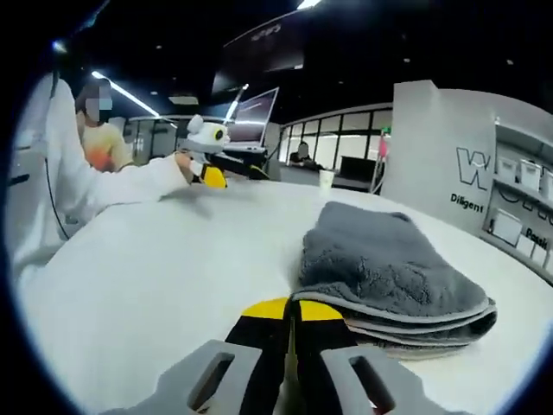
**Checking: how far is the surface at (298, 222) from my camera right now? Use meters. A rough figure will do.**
0.32 meters

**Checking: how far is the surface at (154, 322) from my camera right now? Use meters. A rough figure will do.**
0.08 meters

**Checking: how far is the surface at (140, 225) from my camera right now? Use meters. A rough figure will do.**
0.20 meters

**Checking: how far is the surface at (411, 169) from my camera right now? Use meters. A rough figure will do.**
2.14 meters

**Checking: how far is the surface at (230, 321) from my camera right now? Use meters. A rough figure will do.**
0.10 meters

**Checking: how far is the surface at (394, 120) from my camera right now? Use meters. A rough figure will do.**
2.21 meters

